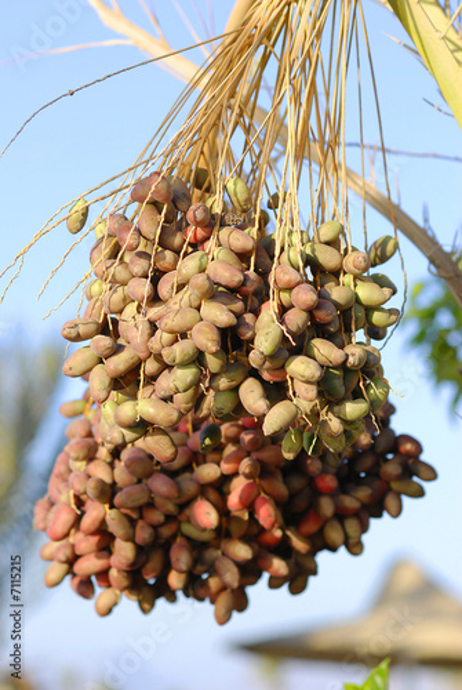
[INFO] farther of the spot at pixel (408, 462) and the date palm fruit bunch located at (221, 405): spot at pixel (408, 462)
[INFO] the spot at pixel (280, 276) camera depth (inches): 40
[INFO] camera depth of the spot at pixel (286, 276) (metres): 1.02
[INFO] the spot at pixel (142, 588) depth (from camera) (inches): 55
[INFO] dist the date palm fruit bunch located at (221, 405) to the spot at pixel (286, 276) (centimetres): 13
